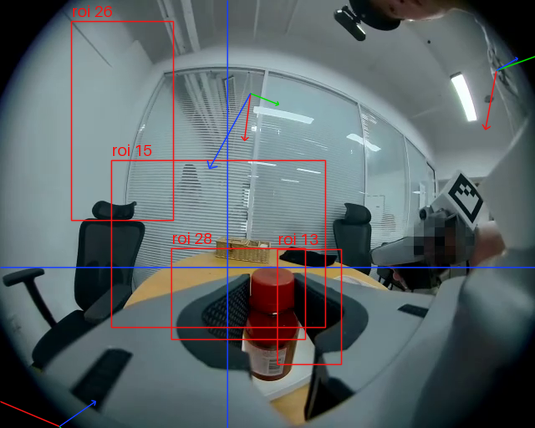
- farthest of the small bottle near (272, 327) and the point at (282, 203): point at (282, 203)
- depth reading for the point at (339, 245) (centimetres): 83.3
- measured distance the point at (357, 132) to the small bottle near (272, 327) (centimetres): 160.7
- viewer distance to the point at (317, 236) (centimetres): 97.7
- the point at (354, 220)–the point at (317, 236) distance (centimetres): 33.9
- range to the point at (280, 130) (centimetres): 88.8
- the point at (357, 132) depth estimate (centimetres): 101.1
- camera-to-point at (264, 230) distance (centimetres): 90.7
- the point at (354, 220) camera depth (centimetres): 91.2
